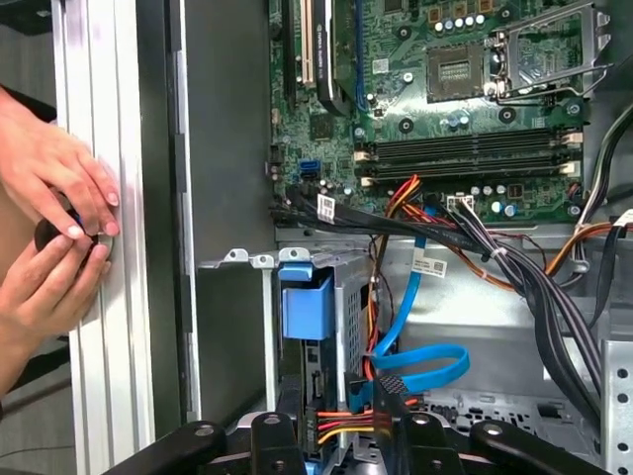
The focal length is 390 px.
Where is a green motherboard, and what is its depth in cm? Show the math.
Pixel: (413, 64)
Edge pixels: (271, 112), (587, 112)
Size in pixels = 587 - 271 = 316 px
Physical size ≈ 24.5 cm
Distance from the camera = focal length · physical size / size in pixels = 390 · 24.5 / 316 = 30.2 cm
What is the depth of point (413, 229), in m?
0.254
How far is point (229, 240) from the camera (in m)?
0.280
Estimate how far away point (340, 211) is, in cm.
26.4
